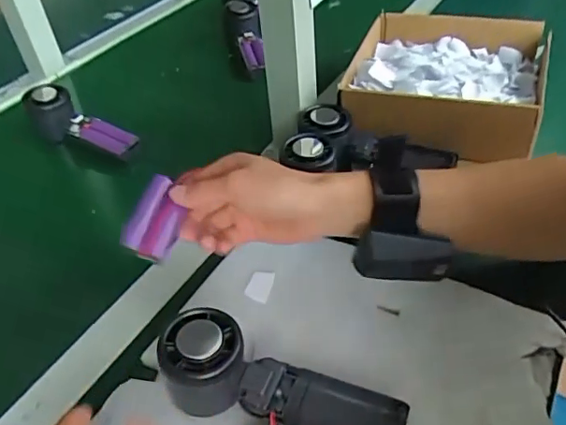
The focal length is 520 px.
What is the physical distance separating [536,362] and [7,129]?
24.43 inches

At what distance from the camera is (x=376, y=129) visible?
1.785 feet

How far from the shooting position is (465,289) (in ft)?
1.378

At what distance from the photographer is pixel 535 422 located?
1.107 ft

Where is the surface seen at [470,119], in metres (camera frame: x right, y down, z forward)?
(0.186, -0.093, 0.521)

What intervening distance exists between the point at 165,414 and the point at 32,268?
260 millimetres

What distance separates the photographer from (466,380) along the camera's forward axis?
1.212 feet

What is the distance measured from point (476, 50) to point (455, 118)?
0.175 metres

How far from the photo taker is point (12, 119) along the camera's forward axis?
63.8 centimetres

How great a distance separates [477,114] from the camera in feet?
1.683

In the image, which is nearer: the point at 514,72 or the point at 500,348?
the point at 500,348

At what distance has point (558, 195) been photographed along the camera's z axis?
1.266 feet

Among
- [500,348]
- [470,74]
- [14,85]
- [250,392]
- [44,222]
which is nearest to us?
[250,392]

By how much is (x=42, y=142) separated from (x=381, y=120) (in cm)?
41.5

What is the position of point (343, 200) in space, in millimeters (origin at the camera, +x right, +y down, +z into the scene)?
(44, -9, 381)

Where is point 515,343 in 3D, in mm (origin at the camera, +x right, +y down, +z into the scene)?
(171, 96, 386)

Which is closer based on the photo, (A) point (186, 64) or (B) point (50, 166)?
(B) point (50, 166)

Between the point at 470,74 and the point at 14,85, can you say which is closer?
the point at 470,74

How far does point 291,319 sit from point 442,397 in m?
0.124

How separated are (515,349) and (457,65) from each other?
0.331 m

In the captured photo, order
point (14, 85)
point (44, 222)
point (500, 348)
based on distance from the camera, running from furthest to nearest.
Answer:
point (14, 85)
point (44, 222)
point (500, 348)

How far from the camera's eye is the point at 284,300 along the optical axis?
0.426m

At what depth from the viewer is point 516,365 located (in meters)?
0.373
